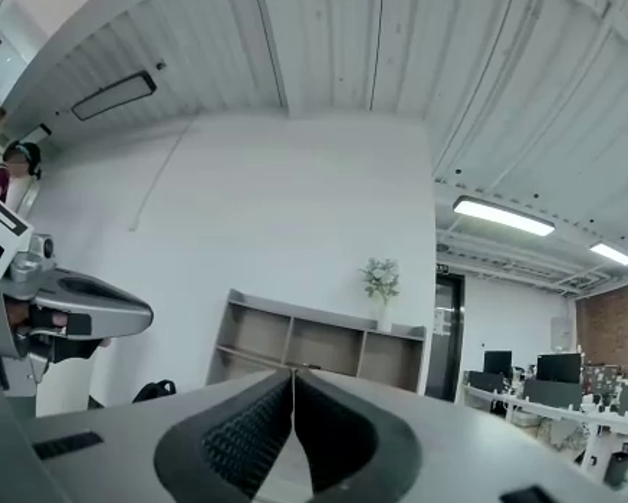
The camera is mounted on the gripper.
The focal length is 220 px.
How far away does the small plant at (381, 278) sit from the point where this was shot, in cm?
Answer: about 98.6 cm
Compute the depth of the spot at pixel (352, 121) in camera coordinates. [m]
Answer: about 1.519 m
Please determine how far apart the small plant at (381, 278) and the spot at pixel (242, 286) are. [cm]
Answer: about 71.8 cm
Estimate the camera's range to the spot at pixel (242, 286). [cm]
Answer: about 112.7 cm
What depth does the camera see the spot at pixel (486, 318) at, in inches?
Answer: about 127.4 in
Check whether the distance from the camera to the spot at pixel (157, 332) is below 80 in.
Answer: yes
